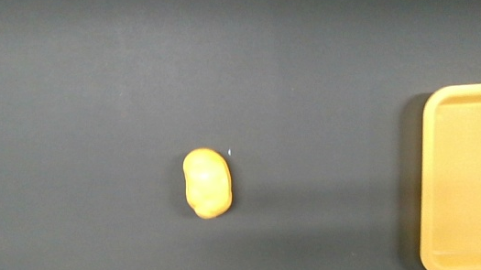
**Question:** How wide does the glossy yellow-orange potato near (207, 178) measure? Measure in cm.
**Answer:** 5.9

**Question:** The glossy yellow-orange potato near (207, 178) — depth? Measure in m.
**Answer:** 0.461

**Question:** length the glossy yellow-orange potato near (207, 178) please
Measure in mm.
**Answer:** 92

